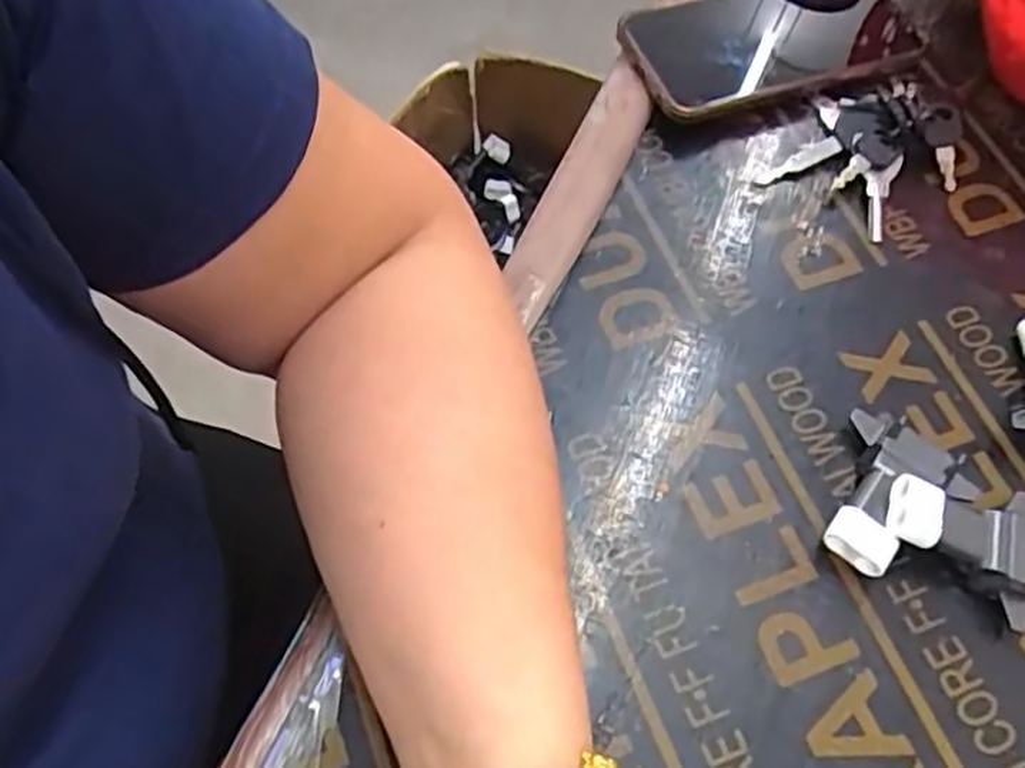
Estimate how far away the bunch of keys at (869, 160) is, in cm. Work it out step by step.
Opposite edges: (752, 184), (958, 113)
Physical size ≈ 11.4 cm
Size in pixels = √((958 - 752)² + (184 - 113)²) = 218 px
Focal length ≈ 860 px
Distance from the camera = focal length · physical size / size in pixels = 860 · 11.4 / 218 = 45.0 cm
